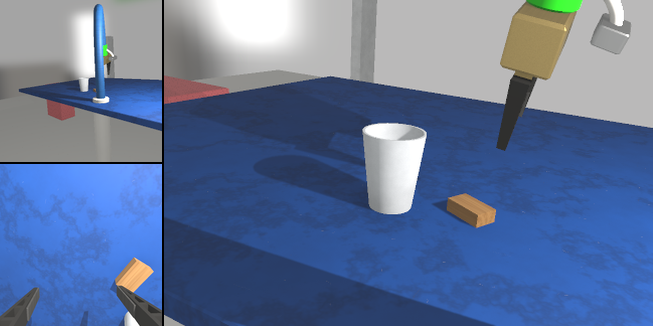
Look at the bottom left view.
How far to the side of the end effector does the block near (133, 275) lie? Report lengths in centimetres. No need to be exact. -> The lateral move that lines the hand up with the block near (133, 275) is 10 centimetres to the right.
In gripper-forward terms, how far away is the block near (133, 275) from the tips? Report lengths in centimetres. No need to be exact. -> The forward distance from the fingertips along the gripper's pointing direction to the block near (133, 275) is 6 centimetres.
